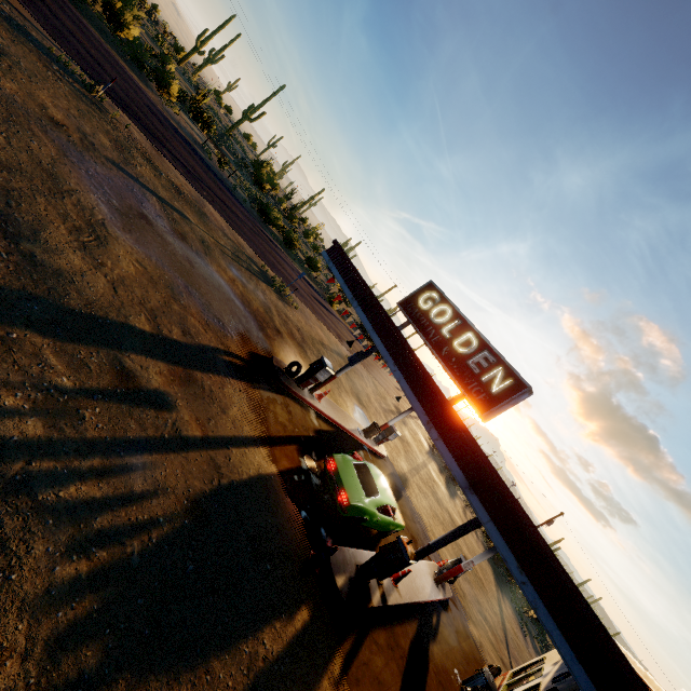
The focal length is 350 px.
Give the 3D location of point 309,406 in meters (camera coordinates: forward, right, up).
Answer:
(14.58, -1.53, -2.57)

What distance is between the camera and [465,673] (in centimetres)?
1255

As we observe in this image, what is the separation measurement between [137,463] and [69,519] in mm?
1357

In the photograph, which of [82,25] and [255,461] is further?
[82,25]

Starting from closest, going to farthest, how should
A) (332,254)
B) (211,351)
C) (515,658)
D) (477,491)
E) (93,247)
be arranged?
(477,491)
(93,247)
(211,351)
(332,254)
(515,658)

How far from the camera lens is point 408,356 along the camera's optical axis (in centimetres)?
910

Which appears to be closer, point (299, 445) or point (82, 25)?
point (299, 445)

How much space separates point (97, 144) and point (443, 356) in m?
13.2

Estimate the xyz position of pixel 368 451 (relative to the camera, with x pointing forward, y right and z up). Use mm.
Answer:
(18688, 1256, -5752)

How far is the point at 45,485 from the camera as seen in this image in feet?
14.2

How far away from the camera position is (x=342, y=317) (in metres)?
42.0

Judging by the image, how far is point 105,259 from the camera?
26.7 ft

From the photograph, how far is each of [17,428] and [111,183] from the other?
9.22m

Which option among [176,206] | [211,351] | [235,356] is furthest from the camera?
[176,206]

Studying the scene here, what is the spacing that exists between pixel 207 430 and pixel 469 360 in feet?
24.8

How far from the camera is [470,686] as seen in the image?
11.5 metres

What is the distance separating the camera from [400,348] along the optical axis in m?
9.46

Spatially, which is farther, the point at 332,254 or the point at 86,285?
the point at 332,254

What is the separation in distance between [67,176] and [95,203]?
784mm

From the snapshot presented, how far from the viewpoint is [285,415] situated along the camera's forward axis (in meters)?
11.9

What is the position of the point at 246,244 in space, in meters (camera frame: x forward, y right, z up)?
(20.78, -5.94, 6.07)

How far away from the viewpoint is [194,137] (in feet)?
85.4

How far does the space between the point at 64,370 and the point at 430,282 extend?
10918 mm
